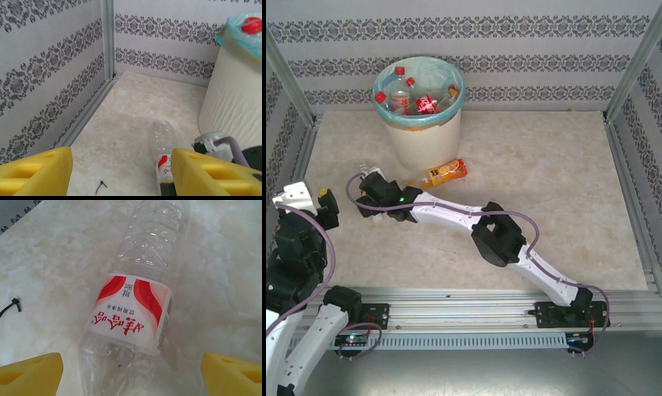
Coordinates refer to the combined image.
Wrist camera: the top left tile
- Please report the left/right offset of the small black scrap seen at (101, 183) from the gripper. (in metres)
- 0.046 meters to the left.
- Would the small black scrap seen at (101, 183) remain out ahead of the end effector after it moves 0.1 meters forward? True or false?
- True.
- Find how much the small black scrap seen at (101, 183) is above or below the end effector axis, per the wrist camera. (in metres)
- 0.281 meters down.
